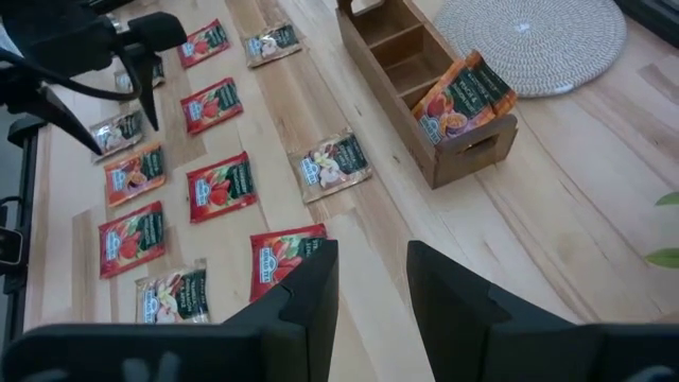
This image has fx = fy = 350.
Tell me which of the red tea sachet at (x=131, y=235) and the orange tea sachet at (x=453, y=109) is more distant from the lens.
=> I'd go with the red tea sachet.
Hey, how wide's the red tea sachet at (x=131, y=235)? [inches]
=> Looks like 3 inches.
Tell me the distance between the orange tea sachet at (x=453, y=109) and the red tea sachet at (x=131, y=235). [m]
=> Straight line: 0.36 metres.
